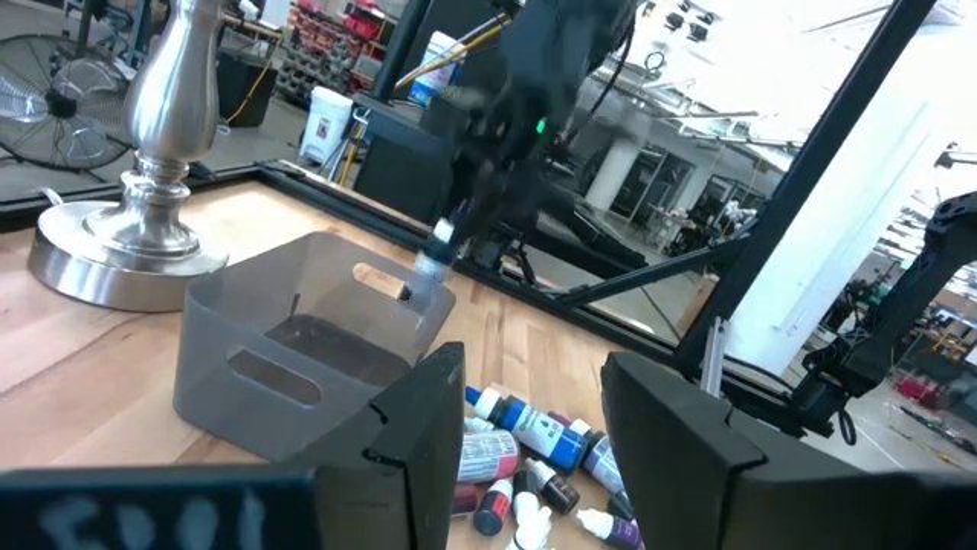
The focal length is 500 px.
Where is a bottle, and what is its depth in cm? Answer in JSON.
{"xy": [538, 430], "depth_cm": 40.2}
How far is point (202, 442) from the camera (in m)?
0.303
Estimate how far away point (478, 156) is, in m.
0.453
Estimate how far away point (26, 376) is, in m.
0.293
